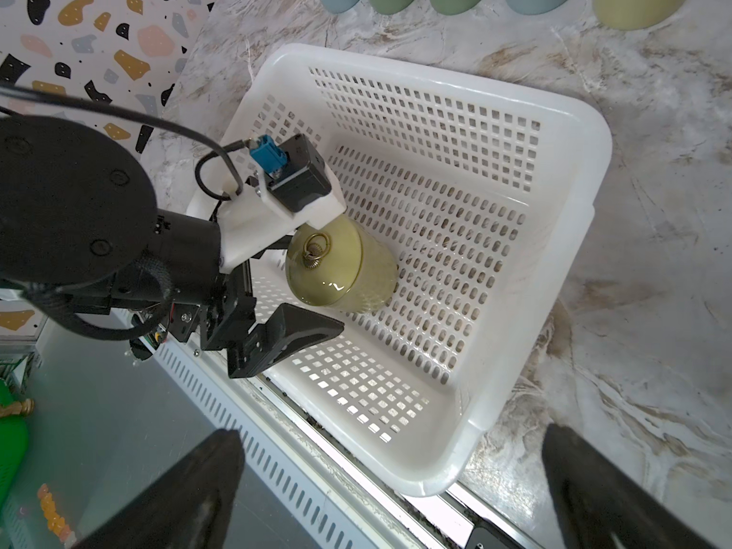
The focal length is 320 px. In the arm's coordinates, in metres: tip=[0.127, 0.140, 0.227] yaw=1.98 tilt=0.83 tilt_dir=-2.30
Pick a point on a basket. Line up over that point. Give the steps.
Basket: at (582, 184)
Spot straight below the gripper: (473, 400)
Error right in the image ≈ 0.074 m
Error up in the image ≈ 0.120 m
Image right, in the arm's axes = (cos(yaw), sin(yaw)) = (cos(1.98), sin(1.98)) = (-0.398, 0.917)
Image up, in the arm's axes = (-sin(yaw), cos(yaw)) = (-0.917, -0.398)
Move = error right · image right + error up · image up = 0.074 · (-0.398, 0.917) + 0.120 · (-0.917, -0.398) = (-0.139, 0.020) m
New position = tip + move = (0.127, 0.140) + (-0.139, 0.020) = (-0.012, 0.160) m
Length of the move = √((-0.139)² + 0.020²) = 0.140 m
Lined up before moving (within 0.02 m)? 0.140 ≥ 0.02, so no
